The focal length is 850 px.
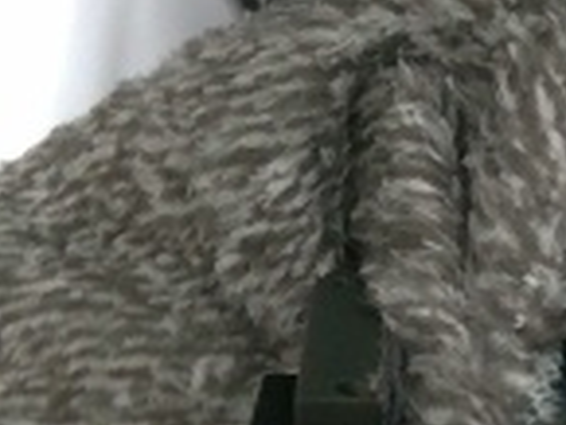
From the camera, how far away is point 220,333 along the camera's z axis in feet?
0.316

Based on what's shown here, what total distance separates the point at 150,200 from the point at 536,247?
0.046 meters

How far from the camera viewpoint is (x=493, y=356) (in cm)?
8.1

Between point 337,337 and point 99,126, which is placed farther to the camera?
point 99,126

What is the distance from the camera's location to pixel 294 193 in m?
0.095

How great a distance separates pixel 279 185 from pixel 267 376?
0.021 metres

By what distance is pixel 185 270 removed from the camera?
100 mm

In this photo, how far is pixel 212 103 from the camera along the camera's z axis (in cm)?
10.3

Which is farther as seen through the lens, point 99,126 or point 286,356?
point 99,126

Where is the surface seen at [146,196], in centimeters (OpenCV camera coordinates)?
(-1.6, -0.2, 10.5)

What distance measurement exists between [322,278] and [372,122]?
1.8cm

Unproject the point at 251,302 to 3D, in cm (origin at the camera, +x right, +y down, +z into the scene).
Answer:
(-0.3, 1.0, 9.5)

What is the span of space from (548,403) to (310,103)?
0.138 feet

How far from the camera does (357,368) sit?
76 millimetres

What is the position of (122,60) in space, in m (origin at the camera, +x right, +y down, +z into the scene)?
(-0.036, -0.035, 0.207)

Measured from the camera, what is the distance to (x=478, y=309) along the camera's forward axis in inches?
3.26

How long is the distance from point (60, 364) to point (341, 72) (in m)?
0.047

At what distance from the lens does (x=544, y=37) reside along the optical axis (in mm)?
91

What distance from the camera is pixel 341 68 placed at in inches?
3.82
